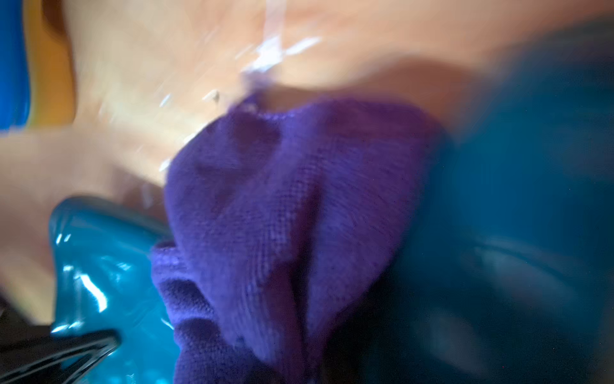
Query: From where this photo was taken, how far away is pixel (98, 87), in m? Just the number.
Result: 0.185
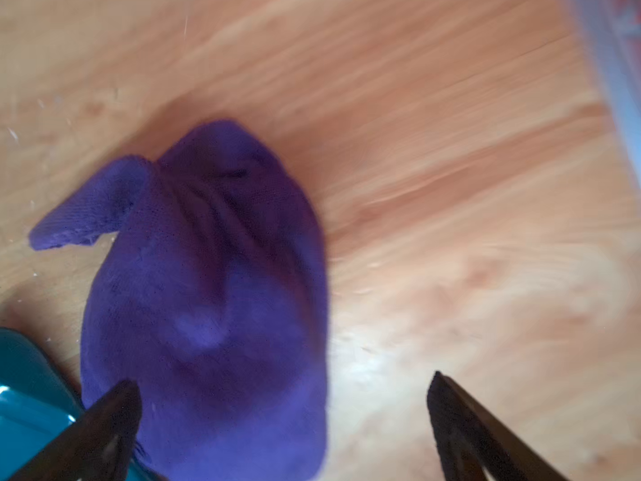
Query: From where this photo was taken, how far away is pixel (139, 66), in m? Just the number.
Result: 0.151
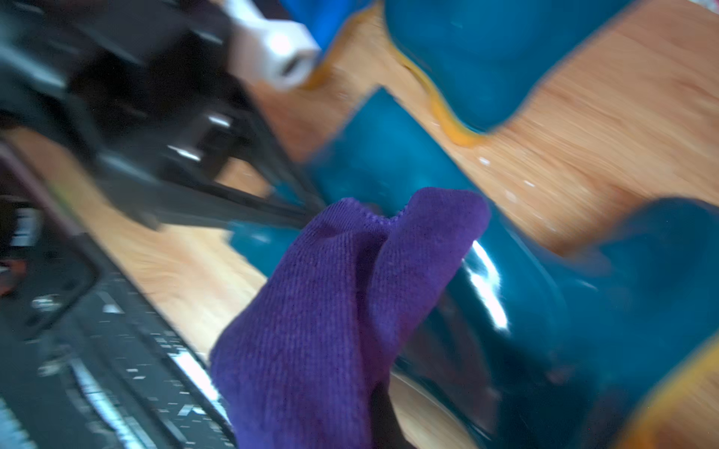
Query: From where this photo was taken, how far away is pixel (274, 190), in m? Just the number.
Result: 0.138
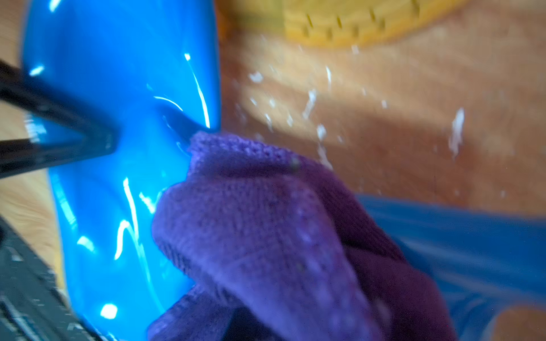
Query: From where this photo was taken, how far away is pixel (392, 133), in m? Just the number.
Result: 0.143
